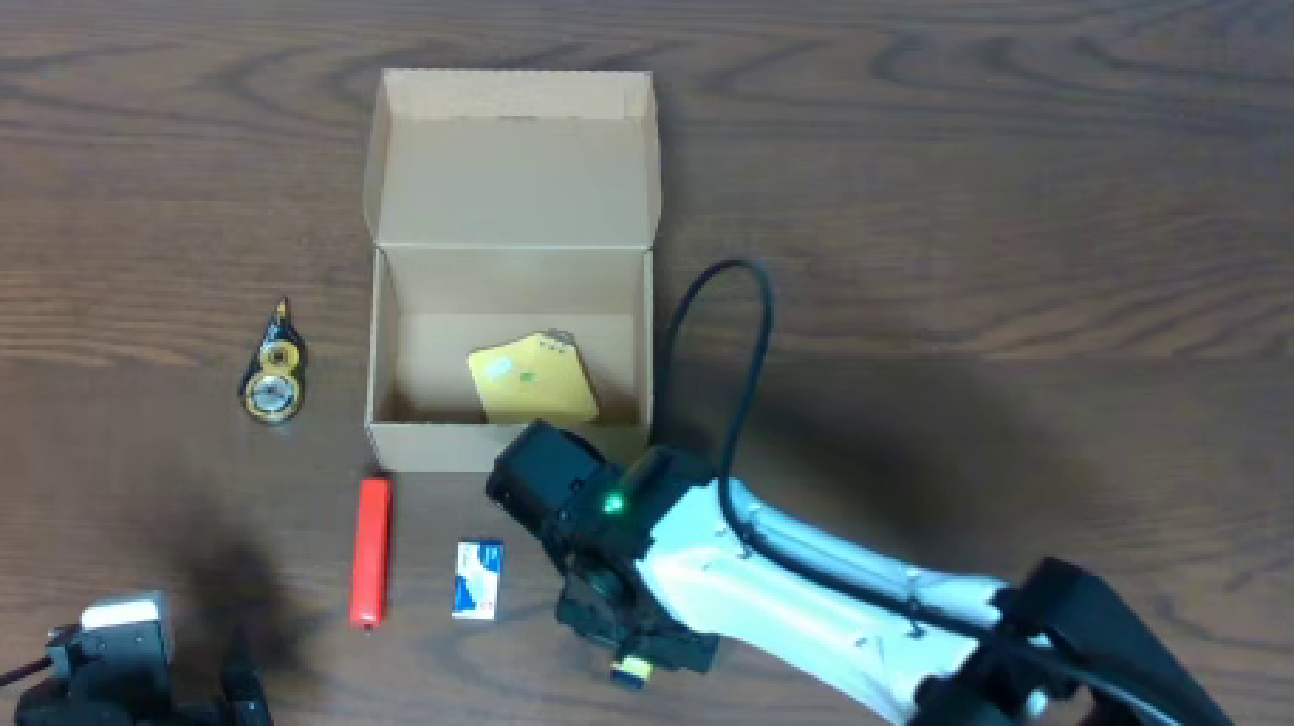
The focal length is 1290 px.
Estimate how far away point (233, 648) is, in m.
0.78
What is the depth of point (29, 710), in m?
0.73
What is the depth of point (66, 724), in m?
0.62
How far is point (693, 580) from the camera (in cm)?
58.0
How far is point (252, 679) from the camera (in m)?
0.75
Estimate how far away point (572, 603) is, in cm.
80.3
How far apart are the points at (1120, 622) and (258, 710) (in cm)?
47.9
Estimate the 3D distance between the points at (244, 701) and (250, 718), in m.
0.01
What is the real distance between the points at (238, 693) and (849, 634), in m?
0.39
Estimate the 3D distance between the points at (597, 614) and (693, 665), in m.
0.07
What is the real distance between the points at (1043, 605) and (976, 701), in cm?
4.5
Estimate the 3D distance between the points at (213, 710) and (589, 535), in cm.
24.7
